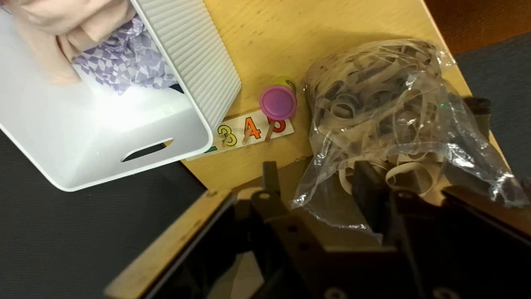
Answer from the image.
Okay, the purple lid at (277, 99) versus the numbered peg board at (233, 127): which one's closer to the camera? purple lid
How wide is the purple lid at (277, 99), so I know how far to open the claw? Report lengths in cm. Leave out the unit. 5.0
